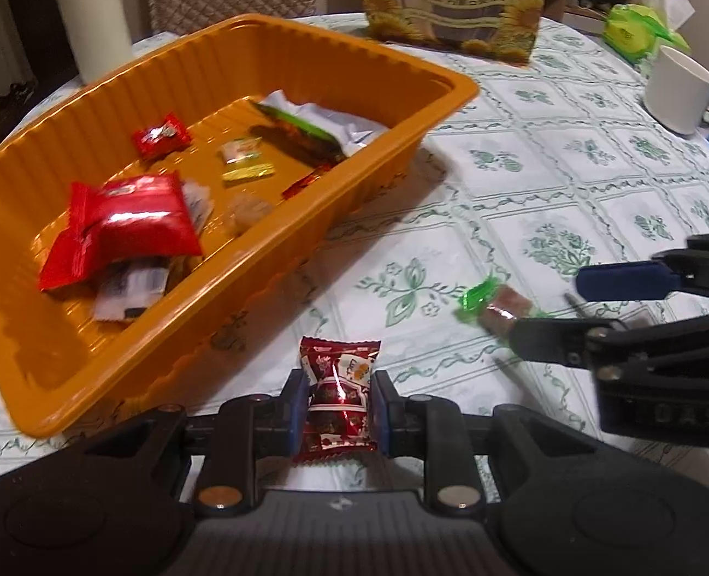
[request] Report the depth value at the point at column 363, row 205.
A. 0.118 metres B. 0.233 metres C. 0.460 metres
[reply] B
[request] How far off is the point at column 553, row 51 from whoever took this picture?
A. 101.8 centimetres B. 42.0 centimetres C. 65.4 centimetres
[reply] B
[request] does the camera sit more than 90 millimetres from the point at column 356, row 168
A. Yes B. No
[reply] A
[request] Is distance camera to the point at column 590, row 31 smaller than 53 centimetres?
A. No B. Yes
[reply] A
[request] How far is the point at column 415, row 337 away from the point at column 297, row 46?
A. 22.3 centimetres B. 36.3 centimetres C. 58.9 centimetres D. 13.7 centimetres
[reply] A
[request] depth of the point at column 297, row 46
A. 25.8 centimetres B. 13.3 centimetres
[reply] A
